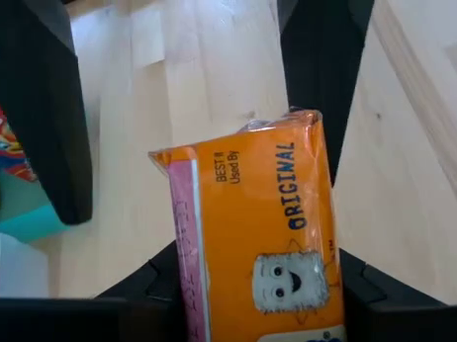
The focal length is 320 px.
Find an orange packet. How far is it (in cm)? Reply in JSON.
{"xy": [262, 283], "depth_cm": 6.2}
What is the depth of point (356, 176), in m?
0.28
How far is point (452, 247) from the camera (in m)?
0.24
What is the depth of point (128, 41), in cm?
44.3
